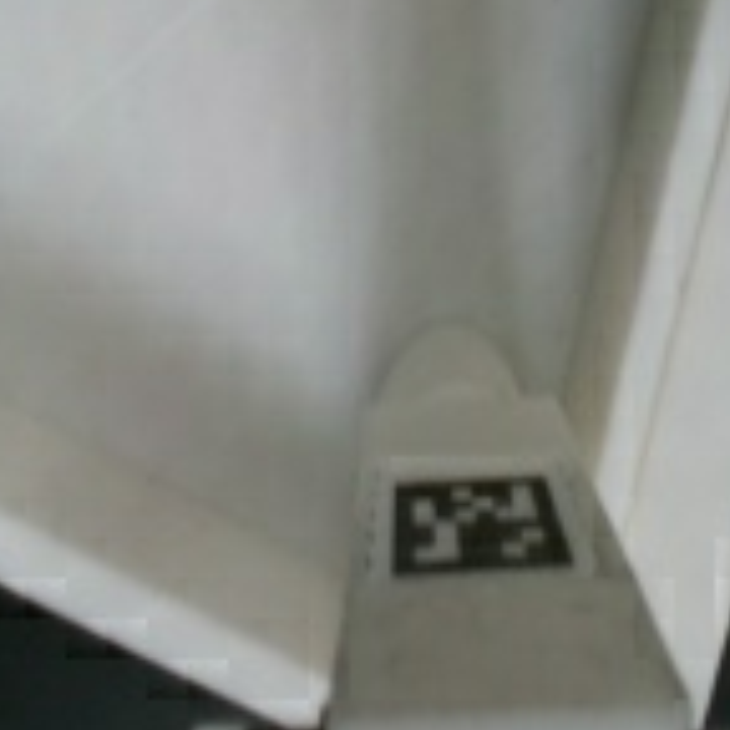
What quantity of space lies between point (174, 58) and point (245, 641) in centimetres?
6.0

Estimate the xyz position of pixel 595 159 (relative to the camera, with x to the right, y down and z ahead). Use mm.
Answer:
(44, -22, 148)

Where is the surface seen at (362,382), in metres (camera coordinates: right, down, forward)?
(0.000, 0.002, 0.155)

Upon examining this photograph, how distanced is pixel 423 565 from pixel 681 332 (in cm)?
6.7

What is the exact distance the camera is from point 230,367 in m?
0.15

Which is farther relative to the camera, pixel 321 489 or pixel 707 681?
pixel 321 489

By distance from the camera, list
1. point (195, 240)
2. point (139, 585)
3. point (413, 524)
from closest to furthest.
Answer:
point (413, 524), point (139, 585), point (195, 240)

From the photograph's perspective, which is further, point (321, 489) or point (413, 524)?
point (321, 489)

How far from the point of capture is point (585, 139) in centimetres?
14.8

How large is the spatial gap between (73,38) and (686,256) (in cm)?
10.8

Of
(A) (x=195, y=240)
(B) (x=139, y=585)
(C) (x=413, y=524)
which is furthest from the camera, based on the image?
(A) (x=195, y=240)

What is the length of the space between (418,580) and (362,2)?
8.4 centimetres

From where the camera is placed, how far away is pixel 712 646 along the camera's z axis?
13.3cm

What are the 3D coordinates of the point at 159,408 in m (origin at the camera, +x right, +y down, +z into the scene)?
(-0.038, 0.005, 0.156)

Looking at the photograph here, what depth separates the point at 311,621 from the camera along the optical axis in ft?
0.47

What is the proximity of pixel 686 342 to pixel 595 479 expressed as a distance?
0.02 metres

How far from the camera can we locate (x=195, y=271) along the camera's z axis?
0.15 m

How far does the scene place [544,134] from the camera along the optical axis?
0.15m

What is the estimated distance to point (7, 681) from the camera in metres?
0.17

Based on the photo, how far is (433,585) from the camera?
7.7 centimetres

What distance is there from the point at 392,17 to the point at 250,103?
2.7 cm

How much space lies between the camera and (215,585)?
5.50 inches
